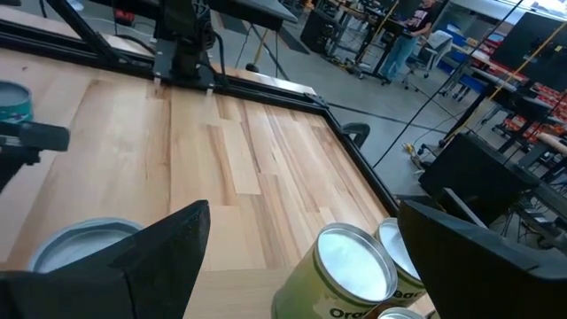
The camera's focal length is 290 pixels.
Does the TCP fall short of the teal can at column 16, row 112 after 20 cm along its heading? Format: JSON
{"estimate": true}

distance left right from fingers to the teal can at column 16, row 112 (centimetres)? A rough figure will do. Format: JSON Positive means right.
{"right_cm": -35}

